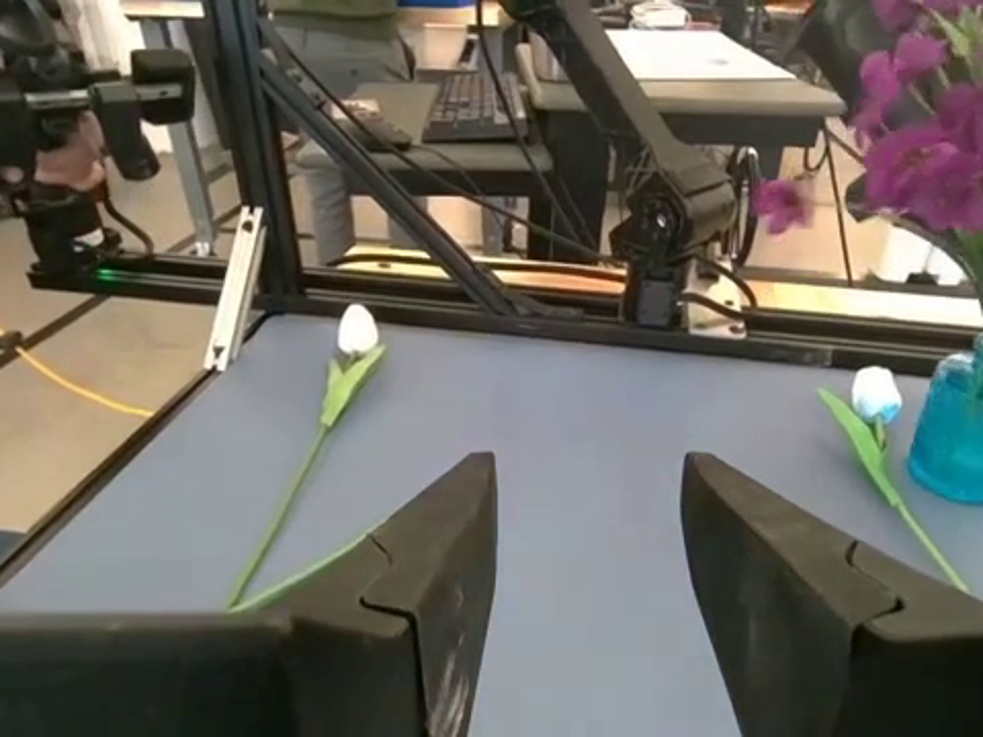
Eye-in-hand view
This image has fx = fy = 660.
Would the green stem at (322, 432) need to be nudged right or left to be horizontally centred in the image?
right

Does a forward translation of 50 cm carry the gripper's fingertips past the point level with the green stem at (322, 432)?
yep

